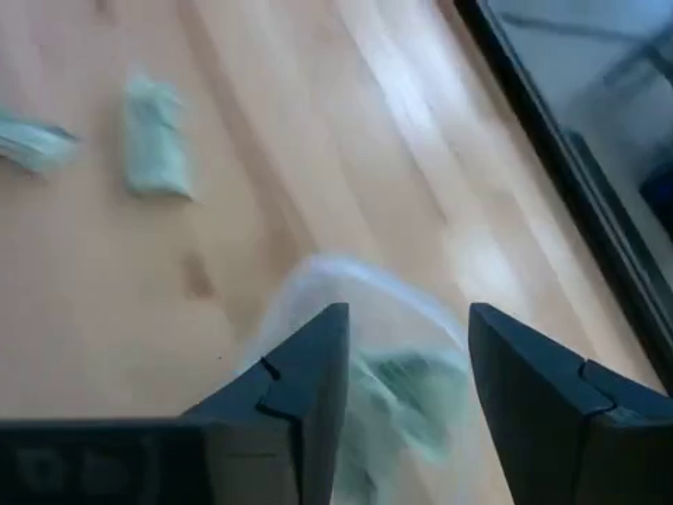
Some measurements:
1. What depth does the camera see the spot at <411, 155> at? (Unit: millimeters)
281
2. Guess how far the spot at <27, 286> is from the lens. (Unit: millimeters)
167
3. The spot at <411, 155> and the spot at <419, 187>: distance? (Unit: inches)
0.9
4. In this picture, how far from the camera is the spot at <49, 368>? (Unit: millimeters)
160
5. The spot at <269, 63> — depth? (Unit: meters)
0.259
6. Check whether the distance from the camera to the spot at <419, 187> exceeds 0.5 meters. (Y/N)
N
